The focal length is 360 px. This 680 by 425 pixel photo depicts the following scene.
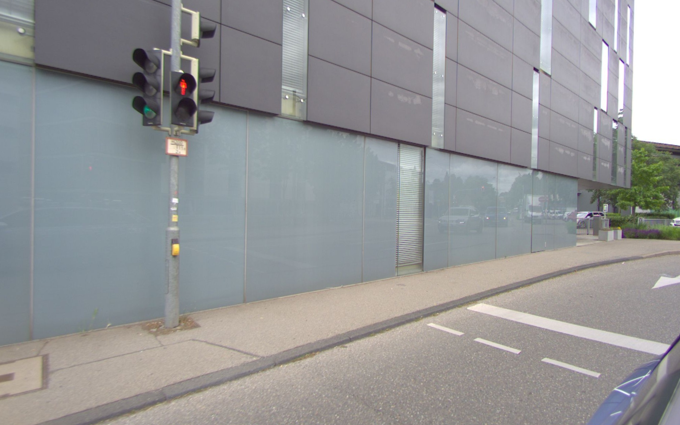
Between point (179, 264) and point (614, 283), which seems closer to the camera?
point (179, 264)

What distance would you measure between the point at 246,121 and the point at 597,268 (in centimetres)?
884

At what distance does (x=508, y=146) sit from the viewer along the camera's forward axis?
35.1ft

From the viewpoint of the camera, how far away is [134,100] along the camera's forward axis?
13.4 ft

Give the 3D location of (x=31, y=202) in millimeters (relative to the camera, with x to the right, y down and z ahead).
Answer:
(-3358, -109, 3887)

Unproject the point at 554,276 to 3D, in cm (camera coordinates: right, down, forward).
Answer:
(466, 134, 787)

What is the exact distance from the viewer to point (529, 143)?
11.6m

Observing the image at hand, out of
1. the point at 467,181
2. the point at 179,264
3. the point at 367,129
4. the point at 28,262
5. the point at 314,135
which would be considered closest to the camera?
the point at 28,262

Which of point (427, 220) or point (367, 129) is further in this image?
point (427, 220)

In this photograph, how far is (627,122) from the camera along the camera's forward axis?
19337mm

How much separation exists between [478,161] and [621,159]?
1384 centimetres

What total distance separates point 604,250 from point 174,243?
536 inches

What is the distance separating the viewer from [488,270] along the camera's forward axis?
27.4 ft

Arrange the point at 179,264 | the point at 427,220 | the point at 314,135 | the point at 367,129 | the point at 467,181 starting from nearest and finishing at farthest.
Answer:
the point at 179,264, the point at 314,135, the point at 367,129, the point at 427,220, the point at 467,181

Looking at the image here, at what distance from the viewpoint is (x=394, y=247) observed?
7.73 meters

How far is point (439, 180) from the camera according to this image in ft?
28.6

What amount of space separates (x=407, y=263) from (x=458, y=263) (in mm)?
2005

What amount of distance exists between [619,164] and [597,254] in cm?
1048

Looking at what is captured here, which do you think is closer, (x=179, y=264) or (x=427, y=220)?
(x=179, y=264)

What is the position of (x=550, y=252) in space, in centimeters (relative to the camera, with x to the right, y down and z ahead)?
(691, 126, 1190)

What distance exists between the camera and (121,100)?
14.5 ft

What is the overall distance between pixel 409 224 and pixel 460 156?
2.48m

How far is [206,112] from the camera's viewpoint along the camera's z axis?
15.0 feet
